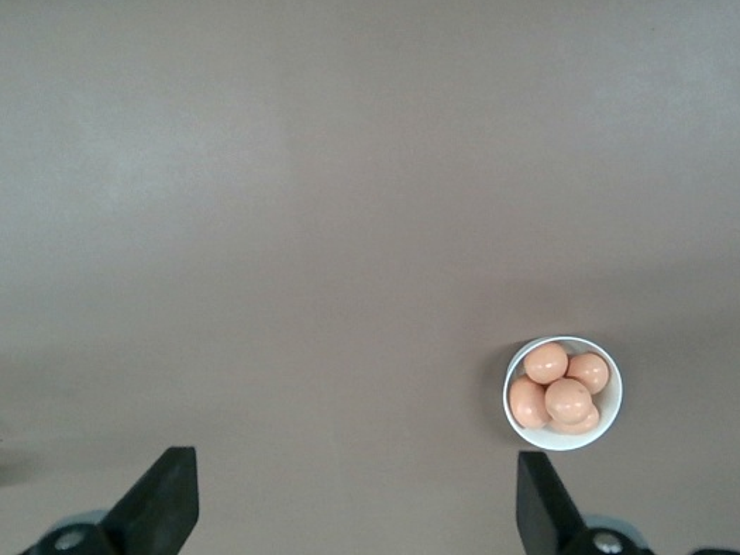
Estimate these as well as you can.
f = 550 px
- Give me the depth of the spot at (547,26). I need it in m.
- 0.516 m
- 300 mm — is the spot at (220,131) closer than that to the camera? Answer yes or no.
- No
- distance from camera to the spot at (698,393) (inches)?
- 22.4 in
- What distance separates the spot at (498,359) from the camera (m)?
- 0.575 m
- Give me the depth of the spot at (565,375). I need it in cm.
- 54.1 cm
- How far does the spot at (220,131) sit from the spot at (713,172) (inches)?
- 19.7 in
